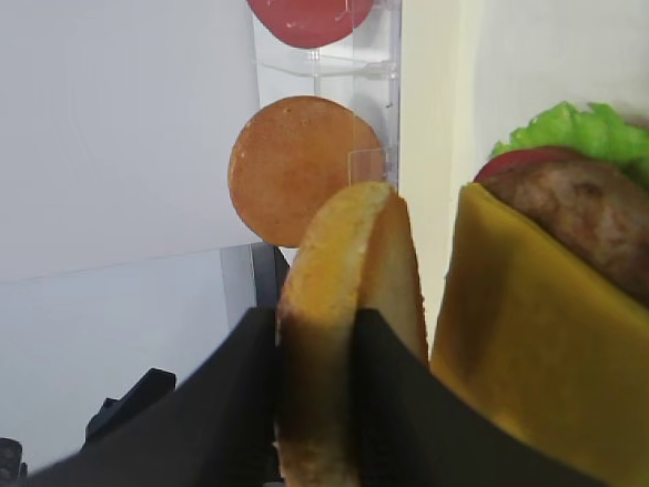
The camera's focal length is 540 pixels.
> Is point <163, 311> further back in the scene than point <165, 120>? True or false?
true
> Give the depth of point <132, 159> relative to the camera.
0.736 m
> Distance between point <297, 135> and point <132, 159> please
0.487 m
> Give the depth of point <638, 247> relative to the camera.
0.121 m
